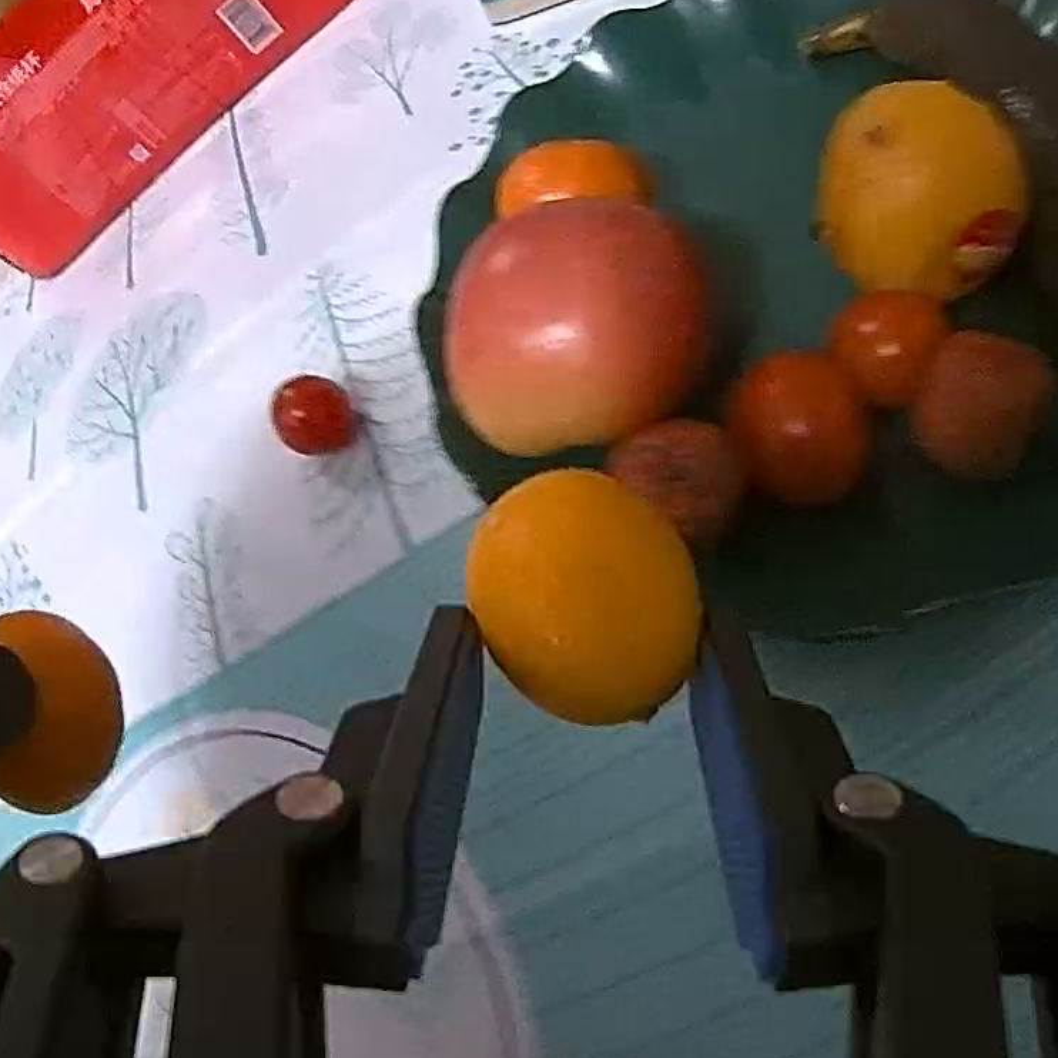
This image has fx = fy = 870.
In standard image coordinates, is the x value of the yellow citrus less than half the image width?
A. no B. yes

A

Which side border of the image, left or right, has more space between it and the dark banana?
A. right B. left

B

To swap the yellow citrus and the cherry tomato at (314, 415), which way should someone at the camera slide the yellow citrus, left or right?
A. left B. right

A

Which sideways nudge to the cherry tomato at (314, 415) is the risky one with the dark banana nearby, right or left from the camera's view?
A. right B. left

A

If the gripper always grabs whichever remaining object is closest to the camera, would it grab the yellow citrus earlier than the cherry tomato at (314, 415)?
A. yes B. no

A

